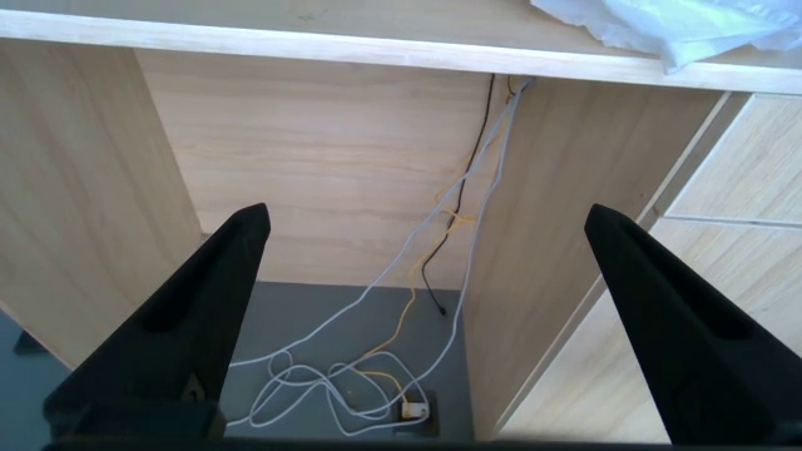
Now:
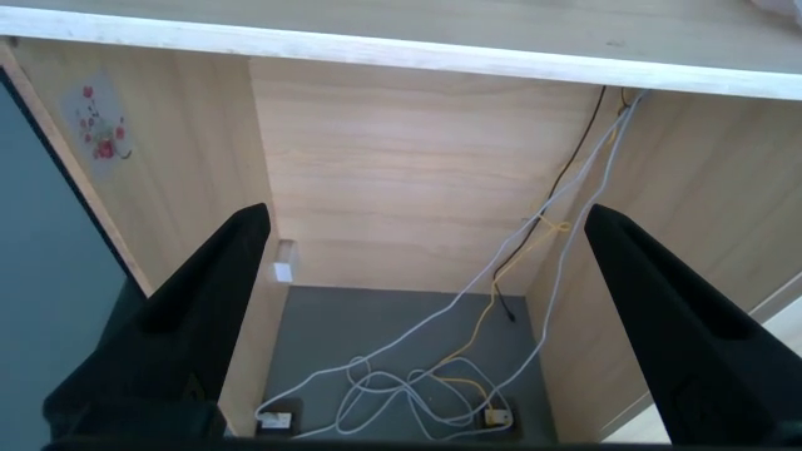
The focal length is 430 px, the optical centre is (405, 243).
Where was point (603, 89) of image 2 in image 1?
[492, 78]
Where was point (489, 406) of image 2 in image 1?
[403, 399]
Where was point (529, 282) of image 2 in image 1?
[461, 276]
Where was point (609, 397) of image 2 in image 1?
[504, 390]
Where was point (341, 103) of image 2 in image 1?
[236, 95]
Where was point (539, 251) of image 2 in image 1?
[464, 245]
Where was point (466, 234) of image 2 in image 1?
[388, 228]
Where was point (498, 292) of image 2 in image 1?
[426, 286]
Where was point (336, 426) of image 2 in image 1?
[249, 419]
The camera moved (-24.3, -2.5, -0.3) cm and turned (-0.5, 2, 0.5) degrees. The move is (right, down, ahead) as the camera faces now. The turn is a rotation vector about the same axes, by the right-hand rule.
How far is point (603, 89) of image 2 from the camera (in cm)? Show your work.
In image 1: (492, 78)
Lens distortion: small
Corrected for the turn = (492, 78) rotated by (0.5, -2, -0.5) degrees = (475, 74)
Shift in x = 475 - 603 = -128 px
Pixels from centre = 475 - 405 = 70 px
Depth = (focal length * move right - pixels from centre * move ahead) / shift = (430 * (-24.3) - 70 * (-0.3)) / (-128) = (-10449 - (-21)) / (-128) = -10428 / (-128) = 81.5 cm
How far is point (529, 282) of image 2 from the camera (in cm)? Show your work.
In image 1: (461, 276)
Lens distortion: small
Corrected for the turn = (461, 276) rotated by (0.5, -2, -0.5) degrees = (446, 272)
Shift in x = 446 - 529 = -83 px
Pixels from centre = 446 - 405 = 41 px
Depth = (focal length * move right - pixels from centre * move ahead) / shift = (430 * (-24.3) - 41 * (-0.3)) / (-83) = (-10449 - (-12.3)) / (-83) = -10436.7 / (-83) = 125.7 cm
